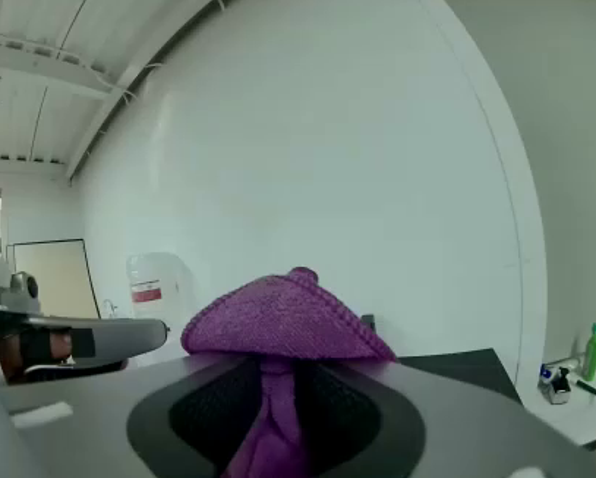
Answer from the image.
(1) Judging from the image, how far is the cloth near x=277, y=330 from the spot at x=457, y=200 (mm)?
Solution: 741 millimeters
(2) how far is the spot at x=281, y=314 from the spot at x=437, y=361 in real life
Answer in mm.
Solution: 806 millimeters
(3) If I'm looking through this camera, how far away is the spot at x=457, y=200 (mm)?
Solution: 605 millimeters
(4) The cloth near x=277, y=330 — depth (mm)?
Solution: 89 millimeters
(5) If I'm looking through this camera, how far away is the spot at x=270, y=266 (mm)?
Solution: 923 millimeters
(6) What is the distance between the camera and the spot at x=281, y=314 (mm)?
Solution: 92 millimeters
